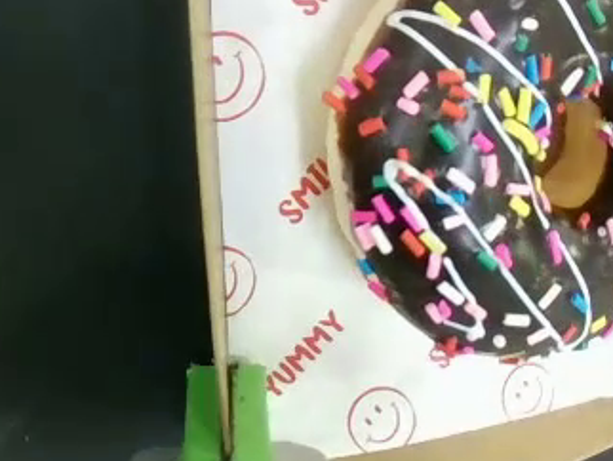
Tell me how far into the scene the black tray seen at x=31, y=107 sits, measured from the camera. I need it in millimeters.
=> It's roughly 126 millimeters from the lens.
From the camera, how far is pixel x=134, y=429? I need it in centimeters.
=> Somewhere near 16.0 centimeters.
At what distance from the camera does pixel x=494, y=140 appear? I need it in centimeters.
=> About 11.8 centimeters from the camera.
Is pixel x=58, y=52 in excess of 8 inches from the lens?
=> Nope
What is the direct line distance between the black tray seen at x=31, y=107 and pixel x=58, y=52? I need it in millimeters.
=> The distance is about 12 millimeters.
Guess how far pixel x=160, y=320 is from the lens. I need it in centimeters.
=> About 15.2 centimeters.
